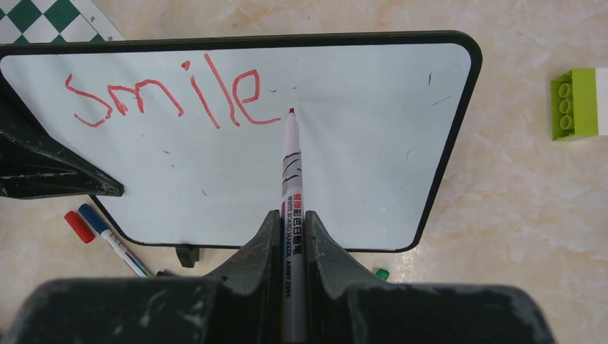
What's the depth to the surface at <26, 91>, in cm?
20.9 centimeters
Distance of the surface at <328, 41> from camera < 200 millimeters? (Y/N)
Y
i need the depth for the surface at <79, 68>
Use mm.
197 millimeters
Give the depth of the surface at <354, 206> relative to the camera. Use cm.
25.4 centimeters
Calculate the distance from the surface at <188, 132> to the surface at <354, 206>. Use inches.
5.5 inches
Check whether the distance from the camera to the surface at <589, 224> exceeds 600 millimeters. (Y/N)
N
